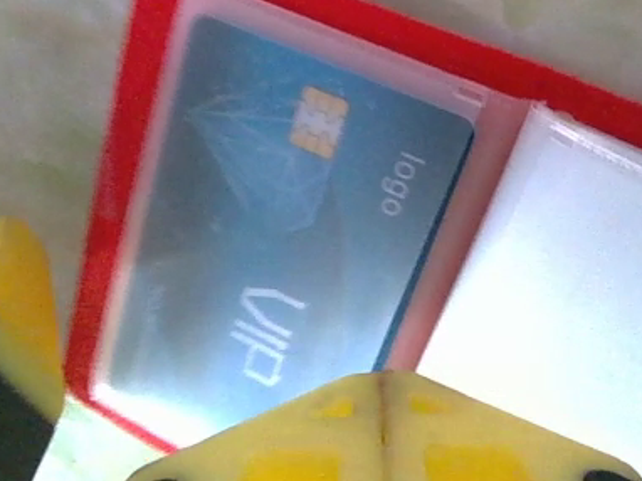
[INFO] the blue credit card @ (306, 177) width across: 5.2 cm
